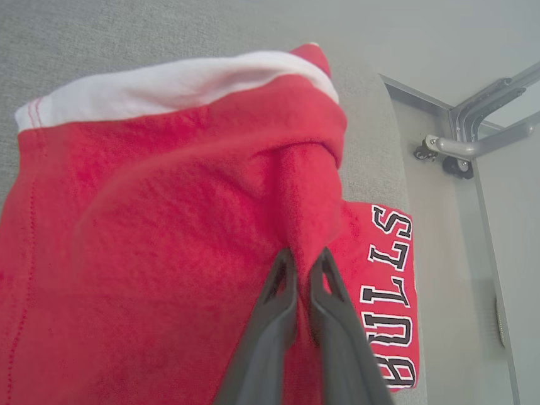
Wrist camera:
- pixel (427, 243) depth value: 81.0 cm
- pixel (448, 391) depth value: 68.6 cm
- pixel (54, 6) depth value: 22.0 cm
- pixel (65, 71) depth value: 20.8 cm
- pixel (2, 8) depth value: 20.5 cm
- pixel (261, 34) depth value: 29.6 cm
